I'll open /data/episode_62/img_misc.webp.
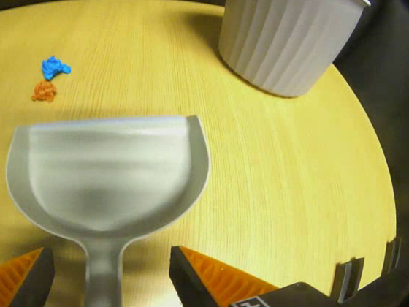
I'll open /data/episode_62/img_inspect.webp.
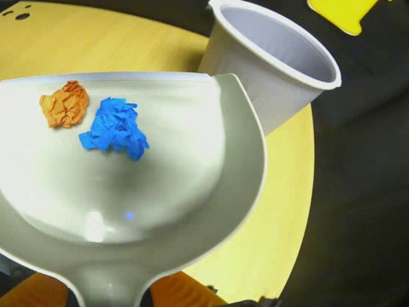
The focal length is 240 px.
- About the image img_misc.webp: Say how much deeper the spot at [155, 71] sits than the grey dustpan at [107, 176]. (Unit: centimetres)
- Roughly 10.3 centimetres.
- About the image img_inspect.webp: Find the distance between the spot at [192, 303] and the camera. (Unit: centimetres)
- 8.3 centimetres, roughly.
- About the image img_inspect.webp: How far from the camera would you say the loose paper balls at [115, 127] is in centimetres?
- Depth: 14.5 centimetres.
